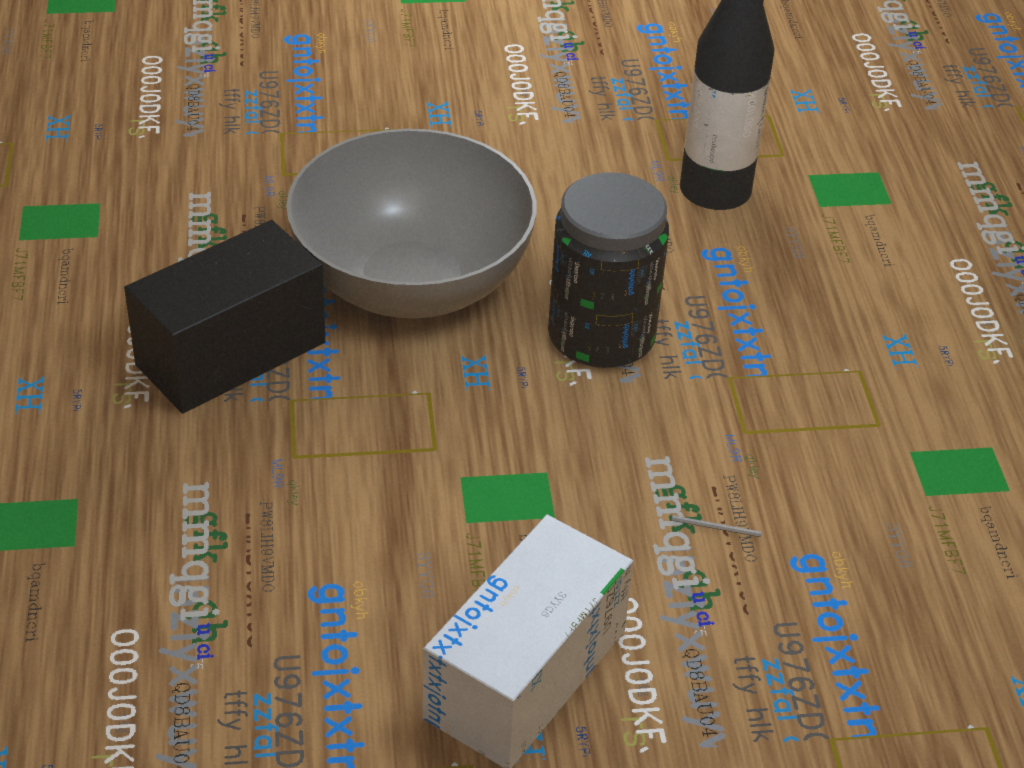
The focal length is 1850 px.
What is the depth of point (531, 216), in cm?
138.6
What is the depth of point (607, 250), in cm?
128.8
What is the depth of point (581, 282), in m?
1.31
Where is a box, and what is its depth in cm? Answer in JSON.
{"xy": [525, 641], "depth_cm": 109.4}
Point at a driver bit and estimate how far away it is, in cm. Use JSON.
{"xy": [716, 526], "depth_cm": 125.7}
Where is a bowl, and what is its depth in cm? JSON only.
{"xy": [412, 220], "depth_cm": 146.9}
